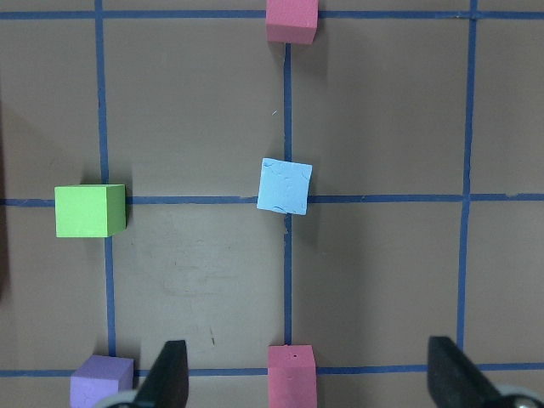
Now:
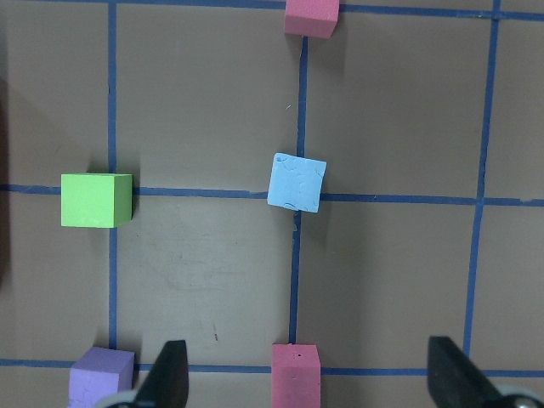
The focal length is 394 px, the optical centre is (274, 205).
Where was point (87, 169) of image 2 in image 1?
[81, 181]
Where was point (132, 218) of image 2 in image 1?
[126, 226]
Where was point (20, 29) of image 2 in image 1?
[11, 48]
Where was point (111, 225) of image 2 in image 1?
[105, 235]
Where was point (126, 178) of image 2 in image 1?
[118, 189]
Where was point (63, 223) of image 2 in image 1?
[58, 235]
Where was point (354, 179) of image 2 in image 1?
[341, 181]
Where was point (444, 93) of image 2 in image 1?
[426, 93]
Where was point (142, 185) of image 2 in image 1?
[134, 194]
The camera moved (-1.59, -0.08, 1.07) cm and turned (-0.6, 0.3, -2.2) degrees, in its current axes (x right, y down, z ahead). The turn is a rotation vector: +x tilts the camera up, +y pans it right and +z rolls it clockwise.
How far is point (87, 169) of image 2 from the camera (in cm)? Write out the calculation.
In image 1: (81, 181)
Lens distortion: small
Without the rotation = (81, 181) rotated by (0.6, -0.3, 2.2) degrees = (79, 169)
Shift in x = 79 - 87 = -8 px, too small to triangulate
Depth by eye ≈ 49.9 cm
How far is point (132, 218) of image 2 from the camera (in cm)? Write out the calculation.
In image 1: (126, 226)
Lens distortion: small
Without the rotation = (126, 226) rotated by (0.6, -0.3, 2.2) degrees = (123, 216)
Shift in x = 123 - 132 = -9 px, too small to triangulate
Depth by eye ≈ 50.5 cm
